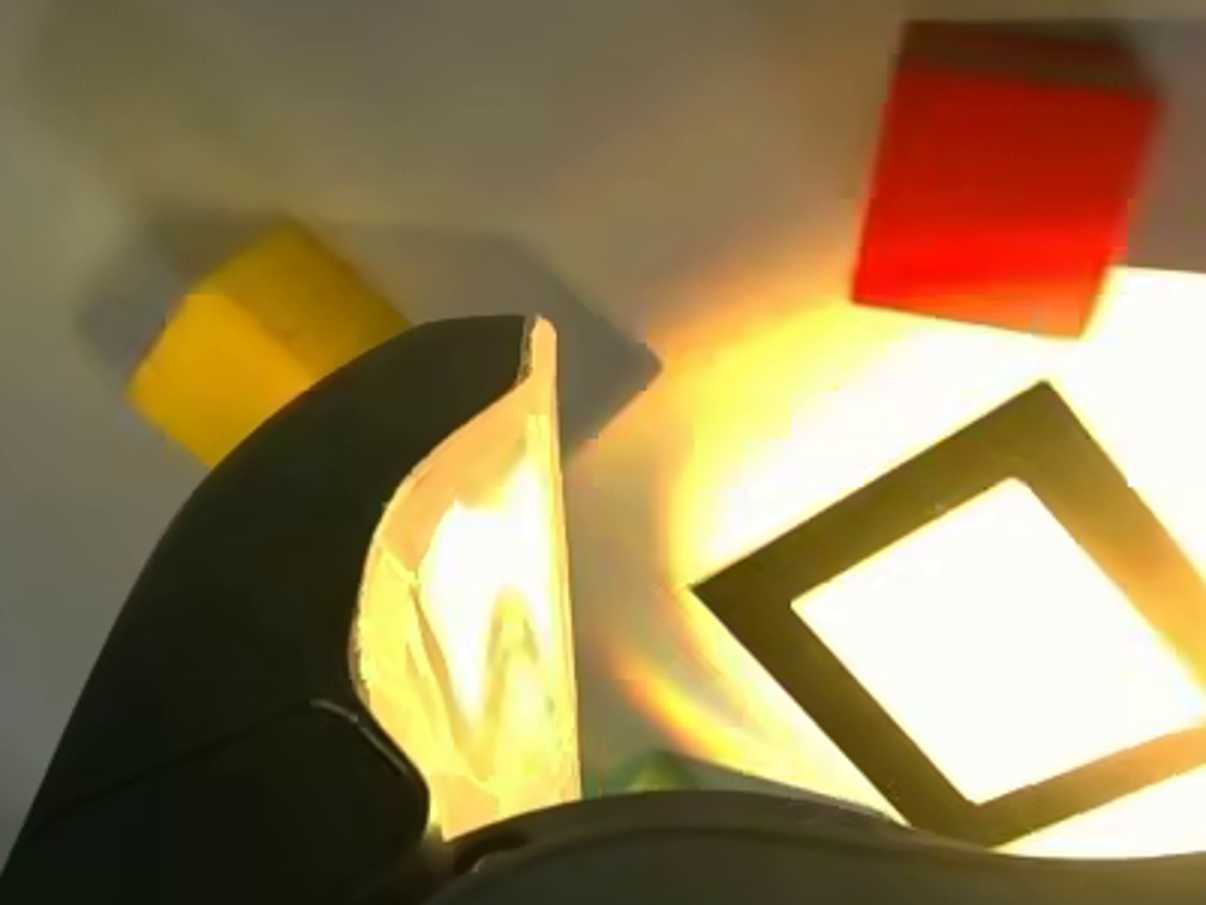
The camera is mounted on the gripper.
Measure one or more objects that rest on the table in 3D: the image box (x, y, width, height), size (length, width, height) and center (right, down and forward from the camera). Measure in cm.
red cube: [851, 24, 310, 313]; [4.1, 4.0, 3.6]; [6.9, -4.9, 20.5] cm

